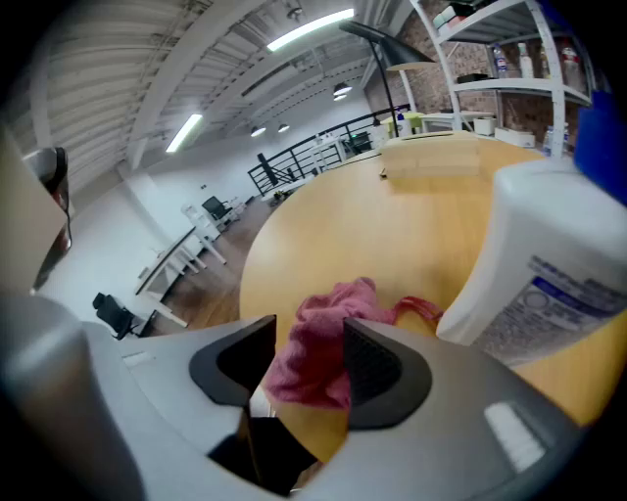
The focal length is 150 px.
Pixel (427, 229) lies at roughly 6.7 in from the camera.
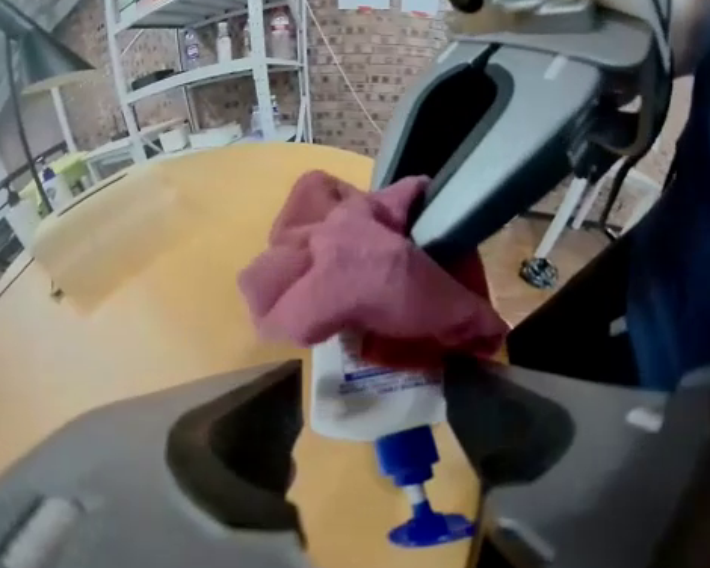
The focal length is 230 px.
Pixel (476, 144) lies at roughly 3.0 in from the camera.
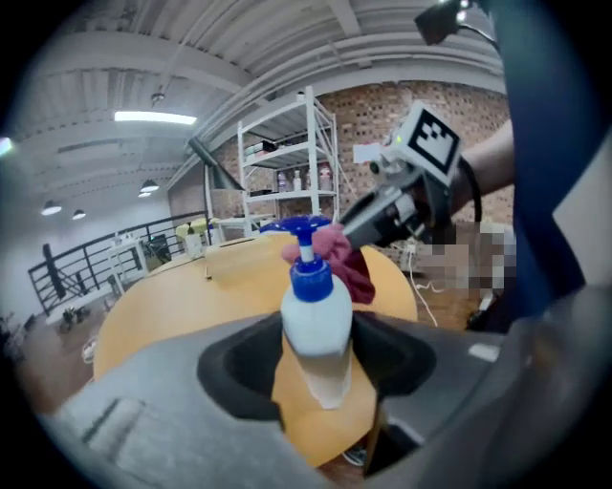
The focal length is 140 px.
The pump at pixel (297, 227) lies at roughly 2.6 in from the camera.
